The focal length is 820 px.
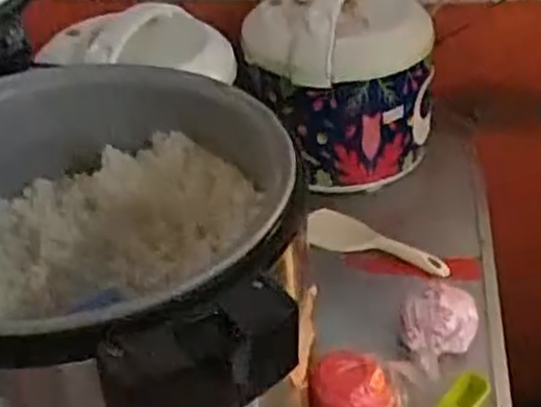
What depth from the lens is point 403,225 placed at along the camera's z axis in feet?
4.129

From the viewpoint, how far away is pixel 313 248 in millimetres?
1024

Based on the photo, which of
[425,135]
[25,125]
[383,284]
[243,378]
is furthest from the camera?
[425,135]

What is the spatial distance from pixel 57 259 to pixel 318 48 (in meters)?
0.564

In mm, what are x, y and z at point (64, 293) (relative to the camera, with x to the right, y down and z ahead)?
(-192, 84, 762)

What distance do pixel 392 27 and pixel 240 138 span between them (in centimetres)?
49.8

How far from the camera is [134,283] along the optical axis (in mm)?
751

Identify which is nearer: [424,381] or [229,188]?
[229,188]

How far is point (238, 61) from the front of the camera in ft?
3.342

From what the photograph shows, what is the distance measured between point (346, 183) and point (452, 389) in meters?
0.370

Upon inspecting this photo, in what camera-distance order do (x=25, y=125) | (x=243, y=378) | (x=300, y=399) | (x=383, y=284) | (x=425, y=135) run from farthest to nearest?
(x=425, y=135), (x=383, y=284), (x=25, y=125), (x=300, y=399), (x=243, y=378)

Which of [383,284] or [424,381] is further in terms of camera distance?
[383,284]

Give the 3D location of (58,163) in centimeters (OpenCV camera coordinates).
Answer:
(-20.8, -3.9, 80.1)

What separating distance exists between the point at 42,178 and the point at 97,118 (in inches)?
3.36

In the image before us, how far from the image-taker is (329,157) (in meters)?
1.075

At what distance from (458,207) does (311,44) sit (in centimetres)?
34.4

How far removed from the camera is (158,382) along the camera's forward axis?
0.509 m

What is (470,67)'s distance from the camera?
118.8 cm

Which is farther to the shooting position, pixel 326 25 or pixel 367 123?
pixel 326 25

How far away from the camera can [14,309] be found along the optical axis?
0.763 metres

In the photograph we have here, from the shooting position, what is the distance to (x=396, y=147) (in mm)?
1101

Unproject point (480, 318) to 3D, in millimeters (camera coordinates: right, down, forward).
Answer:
(222, 122, 877)

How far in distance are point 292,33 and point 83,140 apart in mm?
452
